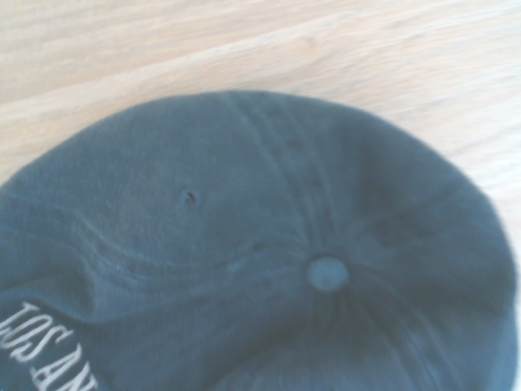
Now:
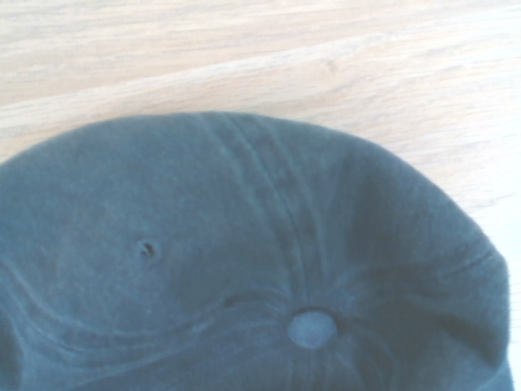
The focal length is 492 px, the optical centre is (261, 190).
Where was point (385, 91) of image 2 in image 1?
[358, 61]
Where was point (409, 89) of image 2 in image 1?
[379, 57]
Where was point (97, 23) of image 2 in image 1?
[113, 21]
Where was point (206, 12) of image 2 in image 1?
[202, 5]
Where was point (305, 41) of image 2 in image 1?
[287, 22]
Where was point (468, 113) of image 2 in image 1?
[432, 75]
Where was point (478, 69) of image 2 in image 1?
[439, 35]
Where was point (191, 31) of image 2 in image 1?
[191, 21]
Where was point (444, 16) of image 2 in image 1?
out of view
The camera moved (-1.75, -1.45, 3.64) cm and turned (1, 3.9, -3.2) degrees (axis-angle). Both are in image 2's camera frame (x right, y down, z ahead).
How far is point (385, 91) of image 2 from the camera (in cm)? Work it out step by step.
In image 1: (358, 61)
Lens distortion: small
Corrected for the turn = (358, 61) rotated by (-1, -3.9, 3.2) degrees = (330, 76)
Shift in x = 330 - 385 = -55 px
Pixels from centre = 330 - 261 = 69 px
Depth = (focal length · move right - pixels from centre · move ahead) / shift = (492 · (-1.75) - 69 · 3.64) / (-55) = (-861 - 251.16) / (-55) = -1112.16 / (-55) = 20.2 cm
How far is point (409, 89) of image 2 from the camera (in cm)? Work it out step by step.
In image 1: (379, 57)
Lens distortion: small
Corrected for the turn = (379, 57) rotated by (-1, -3.9, 3.2) degrees = (351, 74)
Shift in x = 351 - 409 = -58 px
Pixels from centre = 351 - 261 = 90 px
Depth = (focal length · move right - pixels from centre · move ahead) / shift = (492 · (-1.75) - 90 · 3.64) / (-58) = (-861 - 327.6) / (-58) = -1188.6 / (-58) = 20.5 cm
